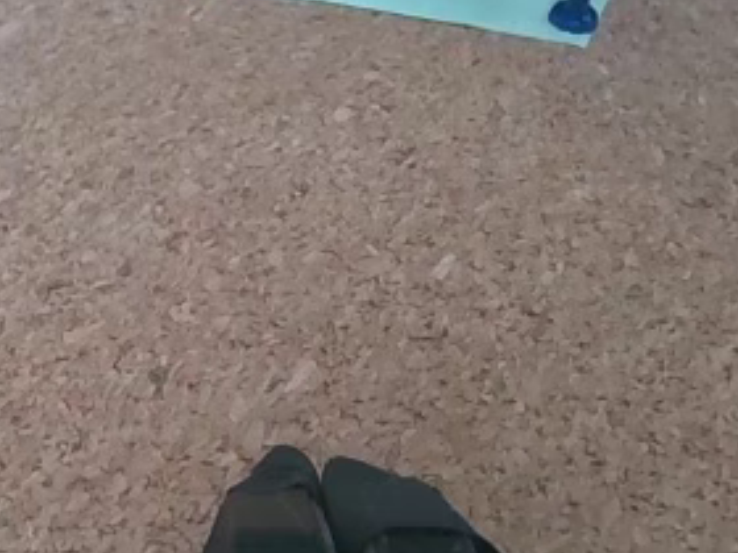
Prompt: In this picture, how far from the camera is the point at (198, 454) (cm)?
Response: around 11.1 cm

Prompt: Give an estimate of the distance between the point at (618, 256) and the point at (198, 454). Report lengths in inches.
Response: around 2.3 in

